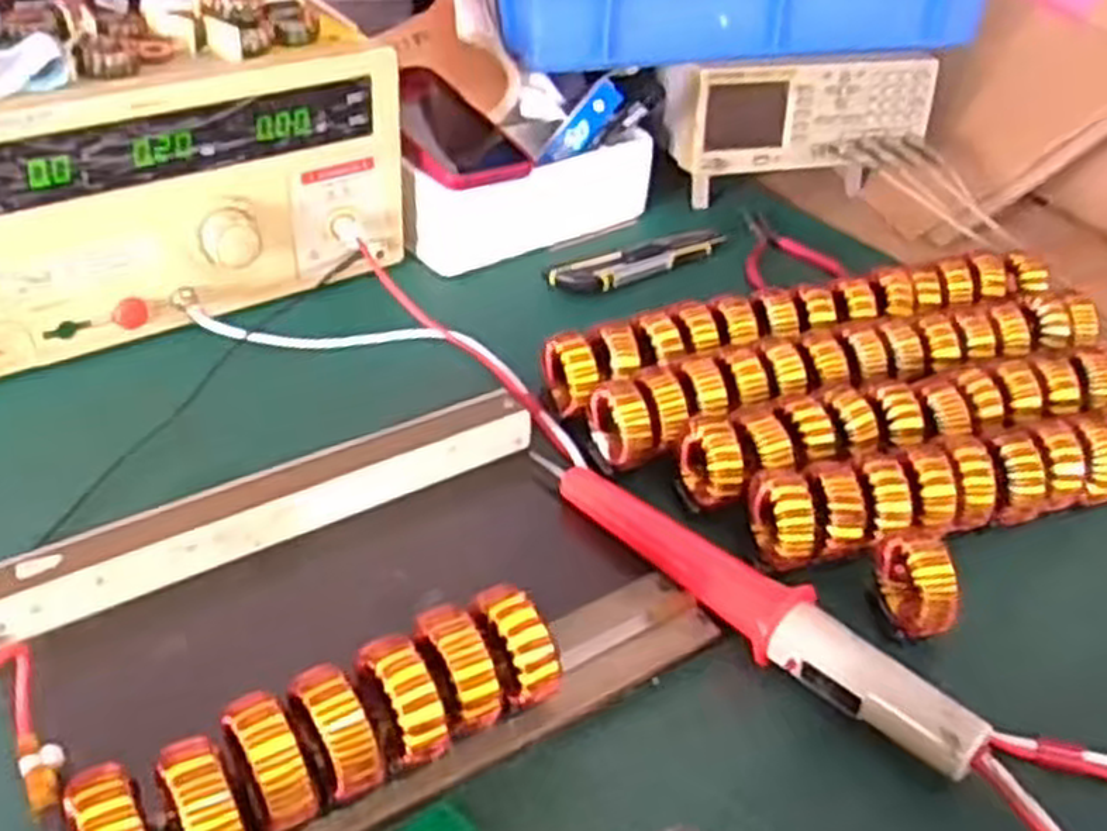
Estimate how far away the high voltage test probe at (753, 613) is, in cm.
52.6
